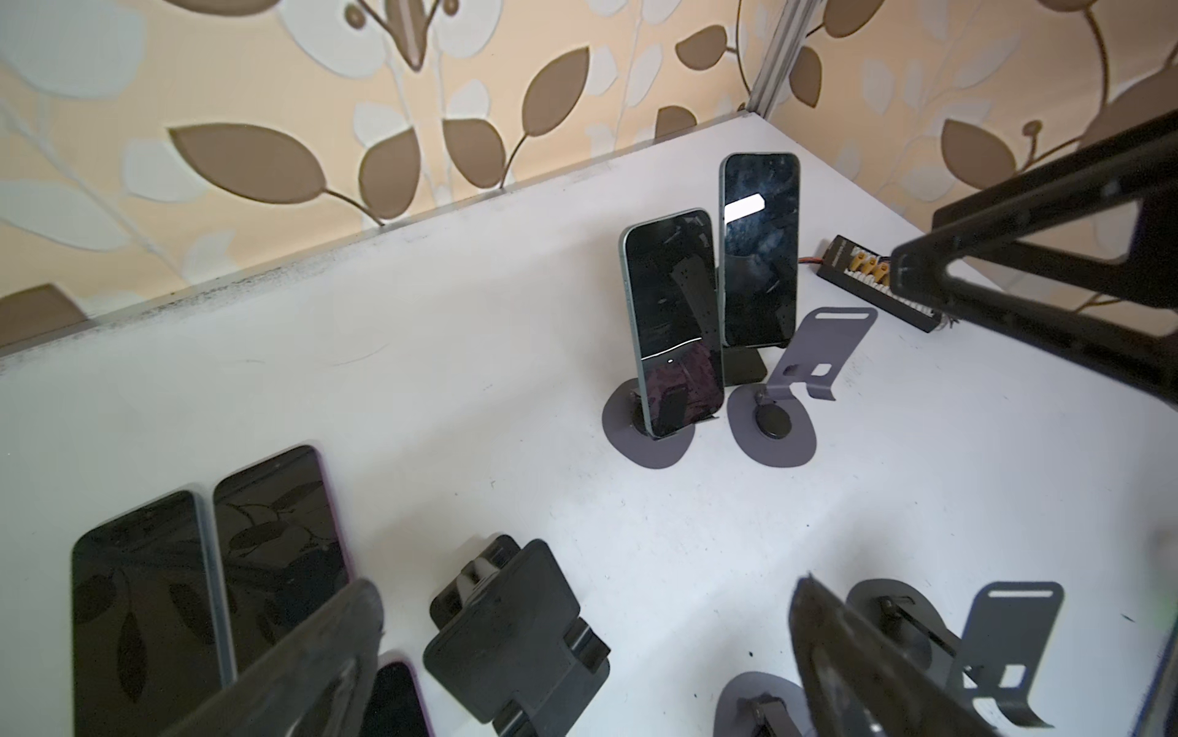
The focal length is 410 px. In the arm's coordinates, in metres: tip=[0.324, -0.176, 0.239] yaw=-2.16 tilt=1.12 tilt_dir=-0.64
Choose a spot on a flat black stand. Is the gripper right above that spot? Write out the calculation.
Flat black stand: pixel (516, 639)
Going straight down, the gripper lands at: (555, 657)
Error right in the image ≈ -0.021 m
Error up in the image ≈ 0.005 m
Image right, in the arm's axes = (cos(yaw), sin(yaw)) = (cos(-2.16), sin(-2.16)) = (-0.556, -0.831)
Image up, in the arm's axes = (-sin(yaw), cos(yaw)) = (0.831, -0.556)
Move = error right × image right + error up × image up = -0.021 × (-0.556, -0.831) + 0.005 × (0.831, -0.556) = (0.016, 0.015) m
New position = tip + move = (0.324, -0.176) + (0.016, 0.015) = (0.340, -0.161) m
Length of the move = √(0.016² + 0.015²) = 0.022 m
Lined up (within 0.02 m)? 0.022 ≥ 0.02, so no
